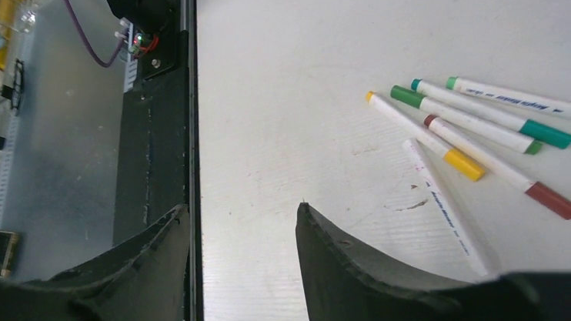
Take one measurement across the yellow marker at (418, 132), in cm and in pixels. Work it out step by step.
Real size ≈ 12.2 cm
Opposite edges: (366, 96), (482, 177)
Size in pixels = √((482 - 366)² + (177 - 96)²) = 141 px
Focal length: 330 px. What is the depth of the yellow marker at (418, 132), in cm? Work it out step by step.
Distance from the camera = focal length · real size / size in pixels = 330 · 12.2 / 141 = 28.6 cm
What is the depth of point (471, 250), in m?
0.259
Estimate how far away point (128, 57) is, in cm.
56.5
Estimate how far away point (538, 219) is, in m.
0.245
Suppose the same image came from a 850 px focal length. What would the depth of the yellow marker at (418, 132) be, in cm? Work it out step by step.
Distance from the camera = focal length · real size / size in pixels = 850 · 12.2 / 141 = 73.5 cm
